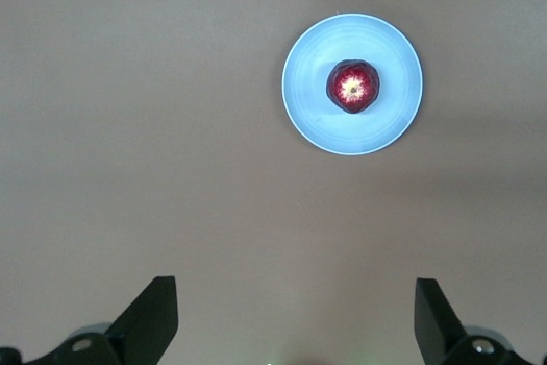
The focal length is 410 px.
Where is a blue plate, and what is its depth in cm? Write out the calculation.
Location: (353, 35)
Endpoints: (282, 84), (422, 84)
Apparent size = 422 − 282 = 140 px
True size ≈ 20.0 cm
Distance from the camera = focal length × true size / apparent size = 410 × 20.0 / 140 = 58.6 cm
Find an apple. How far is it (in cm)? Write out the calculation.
Location: (353, 82)
Endpoints: (352, 59), (352, 113)
Apparent size = 113 − 59 = 54 px
True size ≈ 7.0 cm
Distance from the camera = focal length × true size / apparent size = 410 × 7.0 / 54 = 53.1 cm
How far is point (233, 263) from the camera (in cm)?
67.2
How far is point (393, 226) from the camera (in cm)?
64.1
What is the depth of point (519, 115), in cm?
59.3
